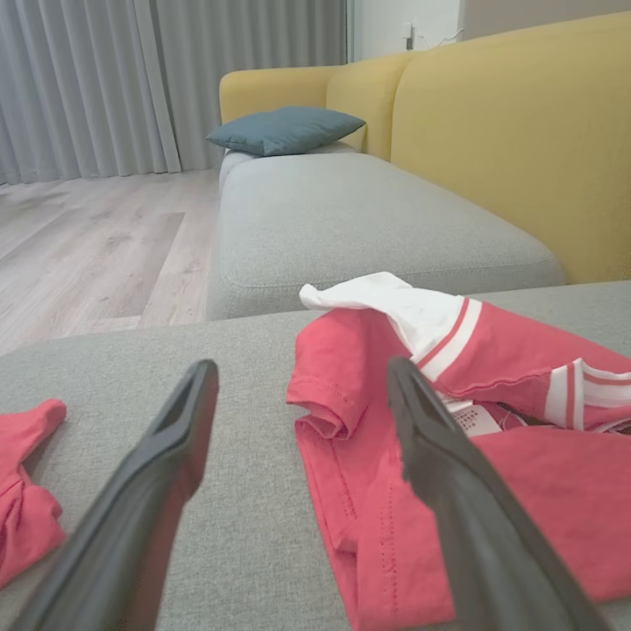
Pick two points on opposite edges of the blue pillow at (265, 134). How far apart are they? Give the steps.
True span ≈ 60.0 cm
Endpoints: (214, 143), (359, 119)
Span in the image = sqrt((359 - 214)^2 + (143 - 119)^2) = 147 px
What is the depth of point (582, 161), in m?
0.658
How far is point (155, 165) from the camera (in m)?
3.504
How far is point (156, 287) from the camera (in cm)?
146.3
